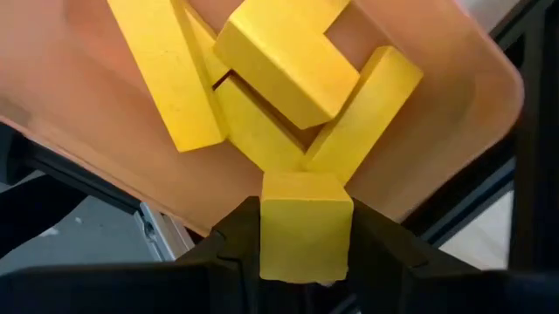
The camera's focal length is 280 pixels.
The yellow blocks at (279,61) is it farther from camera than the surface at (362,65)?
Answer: nope
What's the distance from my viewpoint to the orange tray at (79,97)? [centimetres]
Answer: The orange tray at (79,97) has a depth from the camera of 16.2 centimetres.
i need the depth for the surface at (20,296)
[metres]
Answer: The distance between the lens and the surface at (20,296) is 0.034 metres.
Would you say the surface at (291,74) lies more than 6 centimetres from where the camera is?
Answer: yep
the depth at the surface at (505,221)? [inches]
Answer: From where the picture was taken, the surface at (505,221) is about 7.8 inches away.
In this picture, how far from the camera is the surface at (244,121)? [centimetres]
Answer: The surface at (244,121) is at a depth of 15.0 centimetres.
